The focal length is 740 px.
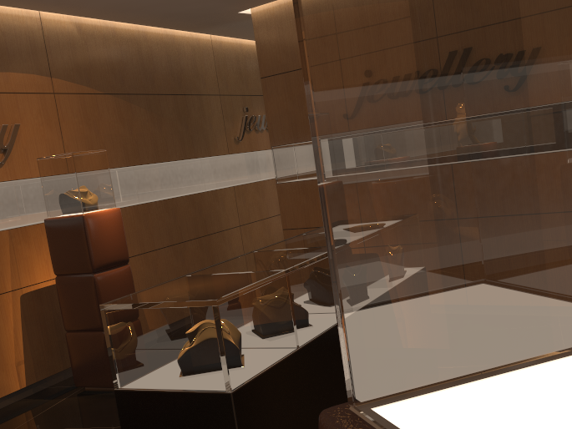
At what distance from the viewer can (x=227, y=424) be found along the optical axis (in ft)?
9.54

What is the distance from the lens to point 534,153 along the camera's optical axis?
0.35 m

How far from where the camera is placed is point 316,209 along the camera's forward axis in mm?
7907

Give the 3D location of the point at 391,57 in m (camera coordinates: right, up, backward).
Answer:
(0.07, 0.10, -0.48)

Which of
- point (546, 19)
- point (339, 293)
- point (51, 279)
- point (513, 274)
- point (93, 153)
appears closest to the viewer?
point (546, 19)

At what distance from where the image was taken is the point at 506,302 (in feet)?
1.29

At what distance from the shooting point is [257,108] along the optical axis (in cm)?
1018

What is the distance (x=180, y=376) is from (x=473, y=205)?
272 cm

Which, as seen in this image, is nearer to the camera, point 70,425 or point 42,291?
point 70,425

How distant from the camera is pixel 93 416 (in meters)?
5.57

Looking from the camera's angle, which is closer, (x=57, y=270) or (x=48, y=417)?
(x=48, y=417)

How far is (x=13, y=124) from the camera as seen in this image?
21.3 feet

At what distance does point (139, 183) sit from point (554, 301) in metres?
7.73

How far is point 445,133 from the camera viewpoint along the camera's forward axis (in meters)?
0.43

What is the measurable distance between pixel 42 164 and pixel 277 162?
2744 mm

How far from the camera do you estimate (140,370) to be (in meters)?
3.09

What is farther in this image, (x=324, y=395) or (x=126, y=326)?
(x=324, y=395)

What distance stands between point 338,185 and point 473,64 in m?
0.23

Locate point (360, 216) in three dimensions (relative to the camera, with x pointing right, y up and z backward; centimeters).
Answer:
(6, 0, -57)

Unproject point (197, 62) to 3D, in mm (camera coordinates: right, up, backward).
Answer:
(-1059, 1825, -9038)

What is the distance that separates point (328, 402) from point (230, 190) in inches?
237

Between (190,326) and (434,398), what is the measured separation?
2.51 metres

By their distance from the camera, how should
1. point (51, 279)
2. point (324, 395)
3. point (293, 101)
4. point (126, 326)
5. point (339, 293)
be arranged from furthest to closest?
point (293, 101) > point (51, 279) > point (324, 395) > point (126, 326) > point (339, 293)
